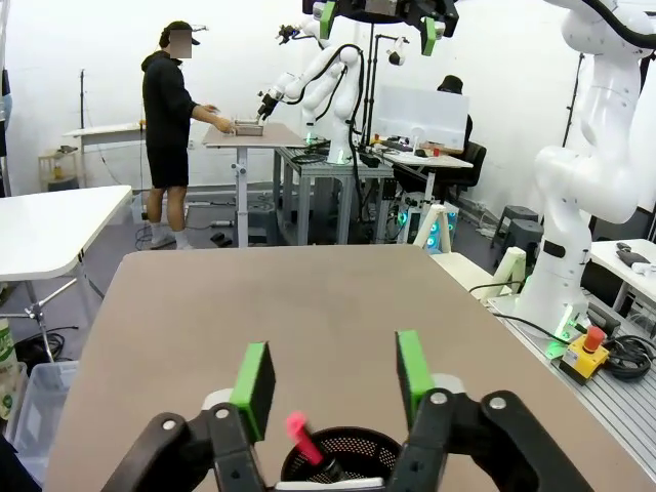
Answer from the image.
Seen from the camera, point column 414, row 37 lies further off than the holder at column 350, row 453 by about 3.46 m.
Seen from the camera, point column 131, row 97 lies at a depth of 3.12 m.
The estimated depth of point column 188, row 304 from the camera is 0.51 m.
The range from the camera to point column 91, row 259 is 2.50 m.
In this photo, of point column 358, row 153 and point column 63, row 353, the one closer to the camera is point column 63, row 353.
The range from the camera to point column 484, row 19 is 3.27 m.
